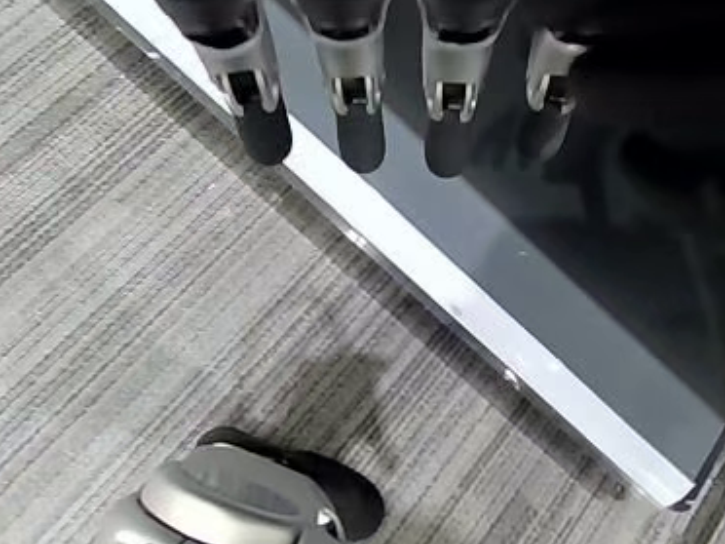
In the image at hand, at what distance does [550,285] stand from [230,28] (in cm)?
42.0

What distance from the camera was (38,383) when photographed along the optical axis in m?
0.584

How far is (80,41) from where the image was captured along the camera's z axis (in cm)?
66.0

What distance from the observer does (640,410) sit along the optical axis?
491 mm

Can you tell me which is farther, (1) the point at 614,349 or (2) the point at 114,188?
(2) the point at 114,188

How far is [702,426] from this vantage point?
1.625 ft

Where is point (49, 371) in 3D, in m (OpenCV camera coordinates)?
(-0.276, 0.090, 0.587)

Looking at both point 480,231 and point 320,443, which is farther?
point 320,443

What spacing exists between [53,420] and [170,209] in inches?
8.55

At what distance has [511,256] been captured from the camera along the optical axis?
500 mm

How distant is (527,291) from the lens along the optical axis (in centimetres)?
49.7

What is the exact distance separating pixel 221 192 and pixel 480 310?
301 millimetres

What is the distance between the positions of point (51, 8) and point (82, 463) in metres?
0.442

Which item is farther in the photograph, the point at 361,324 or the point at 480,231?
the point at 361,324

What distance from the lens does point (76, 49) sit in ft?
2.159

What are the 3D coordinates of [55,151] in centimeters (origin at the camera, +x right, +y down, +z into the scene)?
(-28.7, -11.3, 63.3)

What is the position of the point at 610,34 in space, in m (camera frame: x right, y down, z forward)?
(0.023, -0.022, 0.056)

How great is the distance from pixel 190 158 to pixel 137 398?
23.9 centimetres

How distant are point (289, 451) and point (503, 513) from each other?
8.99 inches

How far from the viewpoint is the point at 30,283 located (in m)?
0.603

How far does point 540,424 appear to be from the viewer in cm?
63.3
